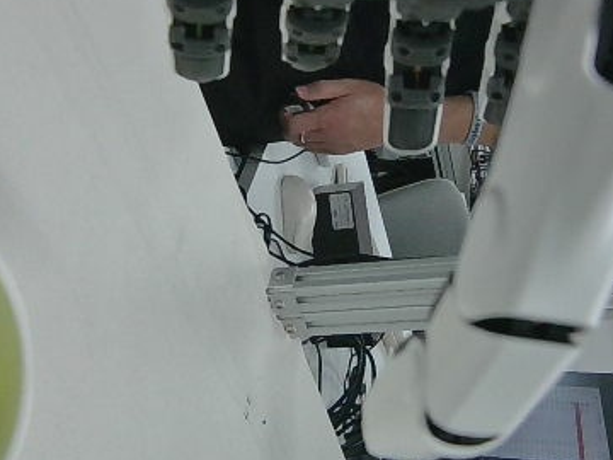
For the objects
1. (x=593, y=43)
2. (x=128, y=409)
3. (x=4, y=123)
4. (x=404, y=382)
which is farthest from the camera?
(x=128, y=409)

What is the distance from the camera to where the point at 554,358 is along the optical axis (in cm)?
9.9

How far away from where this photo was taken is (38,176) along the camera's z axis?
1.388 feet

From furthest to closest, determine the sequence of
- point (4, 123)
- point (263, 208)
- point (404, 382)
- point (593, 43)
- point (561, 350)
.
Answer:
point (263, 208), point (4, 123), point (404, 382), point (561, 350), point (593, 43)

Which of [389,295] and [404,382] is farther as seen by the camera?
[389,295]

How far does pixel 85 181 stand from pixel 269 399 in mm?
312

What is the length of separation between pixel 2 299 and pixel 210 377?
34.3 cm

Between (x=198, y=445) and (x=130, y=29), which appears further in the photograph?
(x=198, y=445)

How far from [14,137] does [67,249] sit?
2.75 inches

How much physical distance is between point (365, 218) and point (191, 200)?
1.707 feet

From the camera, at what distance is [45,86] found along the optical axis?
0.433 metres

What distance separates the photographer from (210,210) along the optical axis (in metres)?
0.613

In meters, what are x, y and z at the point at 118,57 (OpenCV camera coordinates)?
(-0.120, -0.111, 0.505)

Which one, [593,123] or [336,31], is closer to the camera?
[593,123]

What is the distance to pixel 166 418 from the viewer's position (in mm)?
529

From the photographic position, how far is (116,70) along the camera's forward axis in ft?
1.647

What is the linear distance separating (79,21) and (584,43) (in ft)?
1.432

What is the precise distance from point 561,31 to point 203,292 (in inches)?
20.90

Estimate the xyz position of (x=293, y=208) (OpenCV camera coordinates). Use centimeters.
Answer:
(-1.6, -2.7, 98.4)

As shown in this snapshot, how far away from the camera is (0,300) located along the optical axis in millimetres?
262

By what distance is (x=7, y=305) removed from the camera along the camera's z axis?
26.3 centimetres

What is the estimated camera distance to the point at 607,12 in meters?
0.074

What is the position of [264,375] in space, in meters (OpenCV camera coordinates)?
(-0.036, 0.126, 0.692)
